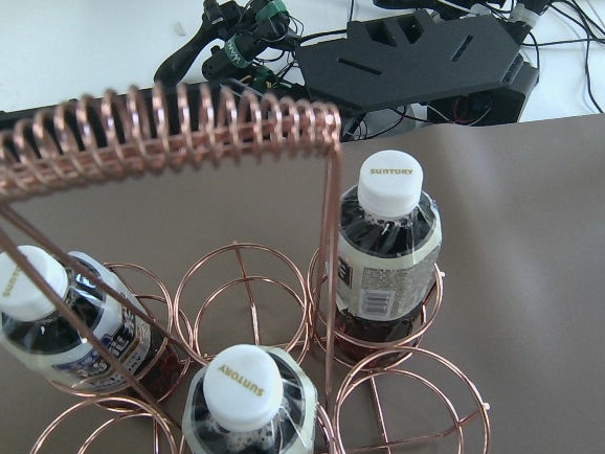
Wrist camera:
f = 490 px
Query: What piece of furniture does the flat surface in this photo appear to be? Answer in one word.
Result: Table
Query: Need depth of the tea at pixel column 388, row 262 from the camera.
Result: about 10.4 in
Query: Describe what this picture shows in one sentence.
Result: A copper-coloured wire carrier with round slots holds three dark drink bottles with white caps on a grey-brown surface, with black equipment and cables behind it.
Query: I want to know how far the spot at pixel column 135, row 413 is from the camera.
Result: about 13.8 in
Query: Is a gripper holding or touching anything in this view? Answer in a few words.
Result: No gripper hold is visible
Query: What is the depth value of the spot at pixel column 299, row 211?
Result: about 18.7 in
